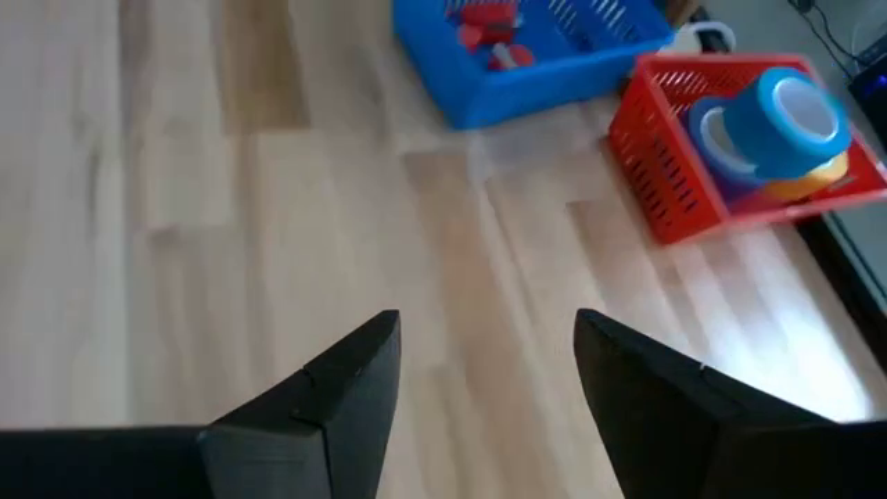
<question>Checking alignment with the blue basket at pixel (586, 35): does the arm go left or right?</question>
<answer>Right</answer>
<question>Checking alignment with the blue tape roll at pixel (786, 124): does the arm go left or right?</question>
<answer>Right</answer>
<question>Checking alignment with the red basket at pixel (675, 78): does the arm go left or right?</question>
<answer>Right</answer>
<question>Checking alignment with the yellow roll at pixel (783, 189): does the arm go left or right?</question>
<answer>Right</answer>
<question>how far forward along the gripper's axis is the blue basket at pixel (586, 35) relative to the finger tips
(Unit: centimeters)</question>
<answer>Approximately 25.8 cm</answer>
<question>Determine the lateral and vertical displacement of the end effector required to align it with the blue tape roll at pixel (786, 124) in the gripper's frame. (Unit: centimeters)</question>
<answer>Right 16.6 cm, then up 3.6 cm</answer>
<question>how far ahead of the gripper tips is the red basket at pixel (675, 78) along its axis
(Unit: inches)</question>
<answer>Approximately 8.1 in</answer>
